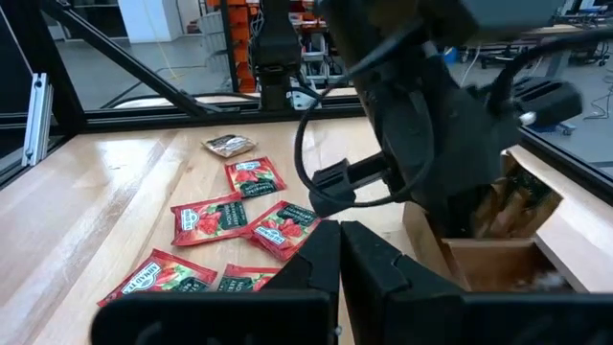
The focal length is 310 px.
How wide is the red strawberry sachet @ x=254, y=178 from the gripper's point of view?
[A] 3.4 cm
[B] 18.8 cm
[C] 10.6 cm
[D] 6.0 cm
D

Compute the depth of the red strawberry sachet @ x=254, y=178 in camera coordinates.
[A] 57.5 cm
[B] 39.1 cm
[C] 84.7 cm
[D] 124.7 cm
B

